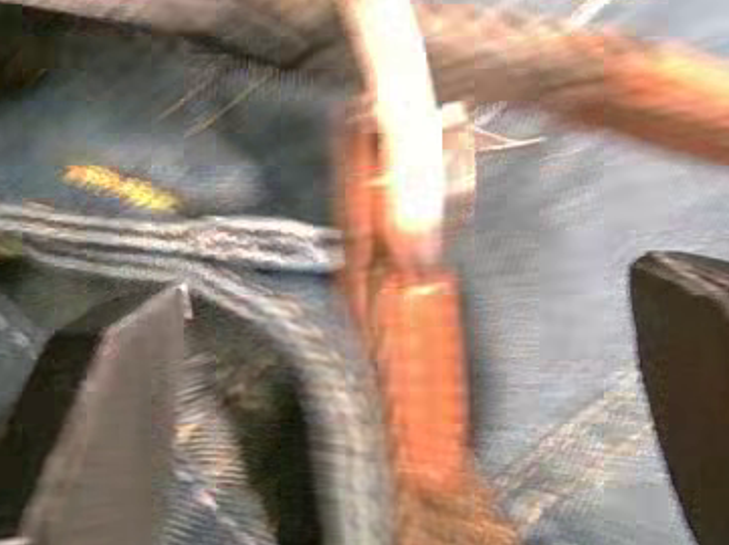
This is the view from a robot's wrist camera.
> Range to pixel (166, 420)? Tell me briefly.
Depth: 9.1 centimetres.
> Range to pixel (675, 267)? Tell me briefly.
Depth: 9.2 centimetres.
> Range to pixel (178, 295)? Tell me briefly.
Depth: 9.4 centimetres.
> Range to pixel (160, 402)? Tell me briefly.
Depth: 9.0 centimetres.
